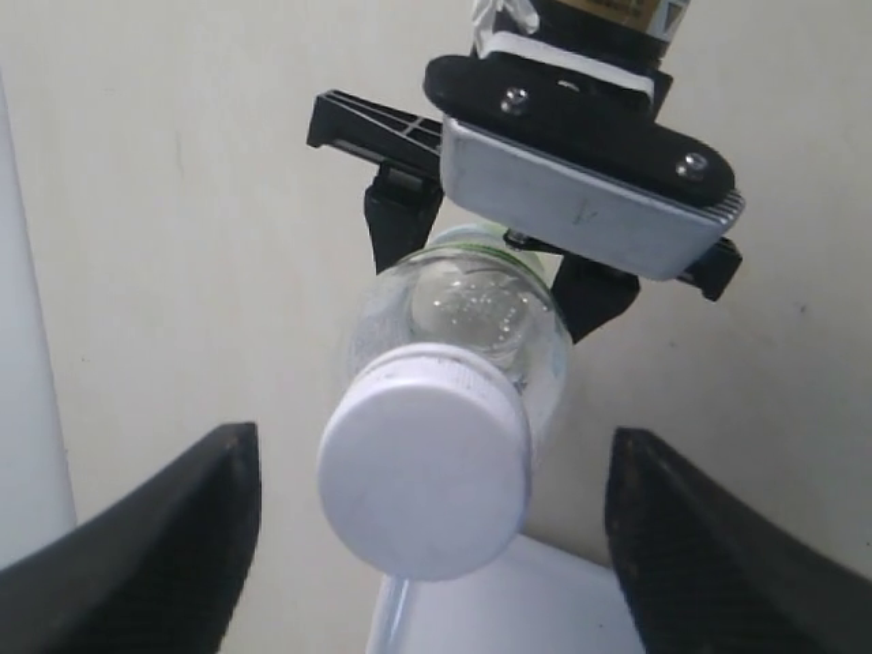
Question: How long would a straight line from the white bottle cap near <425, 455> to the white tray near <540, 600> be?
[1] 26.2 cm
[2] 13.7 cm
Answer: [1]

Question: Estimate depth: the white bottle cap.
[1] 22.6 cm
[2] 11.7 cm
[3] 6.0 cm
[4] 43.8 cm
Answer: [2]

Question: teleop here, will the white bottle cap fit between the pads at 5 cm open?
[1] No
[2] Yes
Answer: [2]

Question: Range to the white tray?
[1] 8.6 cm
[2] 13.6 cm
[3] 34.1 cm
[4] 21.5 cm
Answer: [3]

